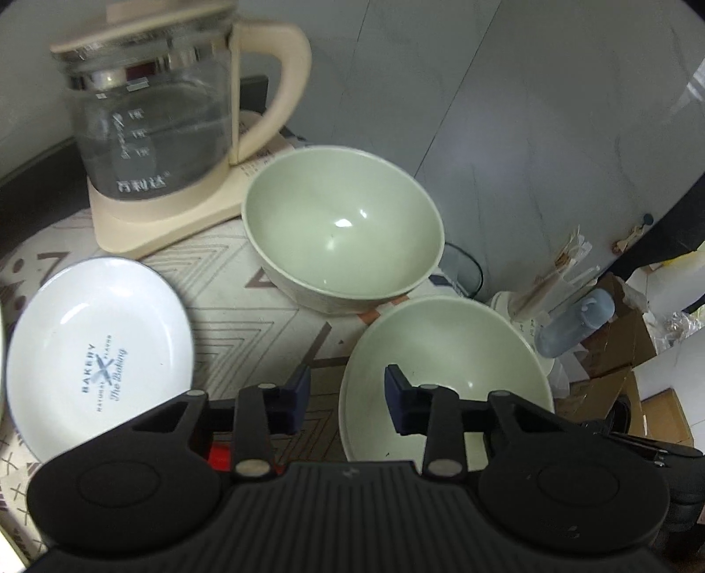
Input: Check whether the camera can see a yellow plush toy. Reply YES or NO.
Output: NO
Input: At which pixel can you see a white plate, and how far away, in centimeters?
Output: (97, 347), 19.7 cm
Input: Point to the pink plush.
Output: I don't see any pink plush in this image.
